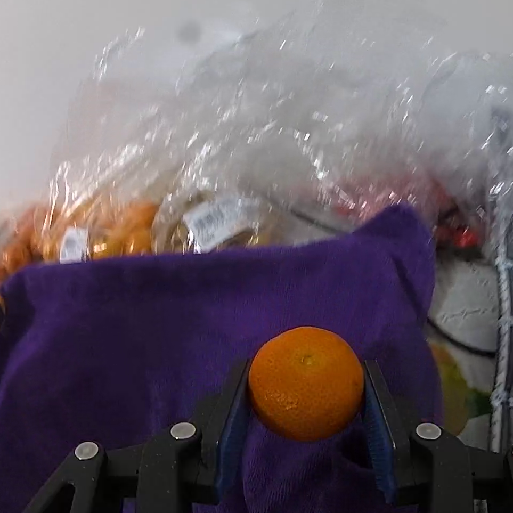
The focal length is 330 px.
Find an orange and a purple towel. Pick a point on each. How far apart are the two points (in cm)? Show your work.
Orange: pixel (306, 376), depth ≈ 9.9 cm
Purple towel: pixel (105, 352), depth ≈ 19.5 cm
Difference in the image plane ≈ 14.1 cm
Depth difference = 19.5 − 9.9 = 9.6 cm
Distance = √(difference in the image plane² + depth difference²) = √(14.1² + 9.6²) = 17.1 cm
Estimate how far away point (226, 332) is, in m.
0.201
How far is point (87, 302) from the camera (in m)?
0.224
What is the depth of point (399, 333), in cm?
15.7
